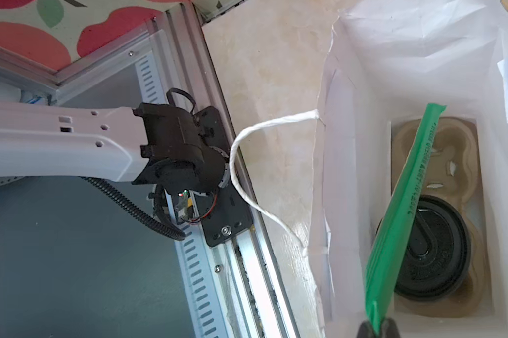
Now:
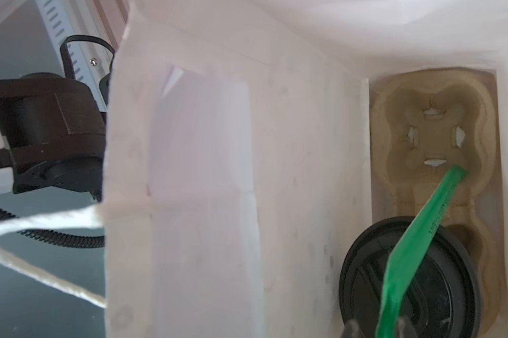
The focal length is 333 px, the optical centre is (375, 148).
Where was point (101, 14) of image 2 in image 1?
[186, 77]
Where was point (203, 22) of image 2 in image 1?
[345, 54]
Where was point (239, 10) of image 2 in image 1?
[354, 54]
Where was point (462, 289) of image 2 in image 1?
[458, 233]
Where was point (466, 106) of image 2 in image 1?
[456, 146]
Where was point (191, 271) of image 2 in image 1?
[333, 159]
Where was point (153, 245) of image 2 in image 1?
[324, 139]
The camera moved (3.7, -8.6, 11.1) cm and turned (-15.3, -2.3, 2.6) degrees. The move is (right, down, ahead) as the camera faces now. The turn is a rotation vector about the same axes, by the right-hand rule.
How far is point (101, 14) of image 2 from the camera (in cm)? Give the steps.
In image 1: (186, 77)
Lens distortion: small, but non-square pixels can throw off triangulation
Estimated depth: about 41.7 cm
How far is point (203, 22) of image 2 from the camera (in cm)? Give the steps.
In image 1: (345, 54)
Lens distortion: small, but non-square pixels can throw off triangulation
Estimated depth: about 10.5 cm
